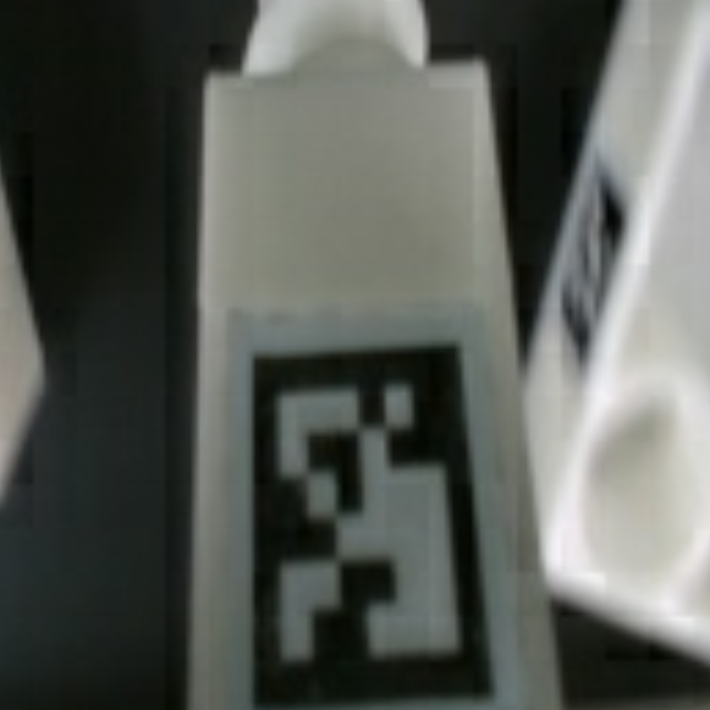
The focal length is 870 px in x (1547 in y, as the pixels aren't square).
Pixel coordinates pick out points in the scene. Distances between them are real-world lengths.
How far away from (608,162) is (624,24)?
1.6cm

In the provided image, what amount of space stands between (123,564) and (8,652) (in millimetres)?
33

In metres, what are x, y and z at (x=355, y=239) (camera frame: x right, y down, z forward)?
(0.000, -0.006, 0.080)

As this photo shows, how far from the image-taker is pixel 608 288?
16.6 cm

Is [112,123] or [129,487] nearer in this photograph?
[112,123]

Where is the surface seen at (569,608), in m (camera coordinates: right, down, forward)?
(0.052, 0.034, 0.213)

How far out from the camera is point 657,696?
0.22m

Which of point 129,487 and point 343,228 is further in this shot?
point 129,487

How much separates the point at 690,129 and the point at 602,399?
4.1 centimetres

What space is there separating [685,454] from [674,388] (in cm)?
1.5

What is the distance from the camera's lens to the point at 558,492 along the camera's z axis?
0.17 m

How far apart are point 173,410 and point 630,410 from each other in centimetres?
10.2

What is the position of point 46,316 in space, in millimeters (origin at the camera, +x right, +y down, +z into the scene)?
(-68, -5, 190)

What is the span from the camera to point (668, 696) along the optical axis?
22.1 cm

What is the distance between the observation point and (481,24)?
7.02 inches

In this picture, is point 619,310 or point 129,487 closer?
point 619,310

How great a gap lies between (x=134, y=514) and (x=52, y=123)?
0.06 m

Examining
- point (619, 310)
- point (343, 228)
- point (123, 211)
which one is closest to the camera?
point (343, 228)

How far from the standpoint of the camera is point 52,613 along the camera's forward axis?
20.8 centimetres

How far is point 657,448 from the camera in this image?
18.9cm

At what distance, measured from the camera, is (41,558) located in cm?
20.4

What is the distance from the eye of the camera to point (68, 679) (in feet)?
0.70

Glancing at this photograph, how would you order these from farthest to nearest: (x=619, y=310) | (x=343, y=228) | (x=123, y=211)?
(x=123, y=211)
(x=619, y=310)
(x=343, y=228)
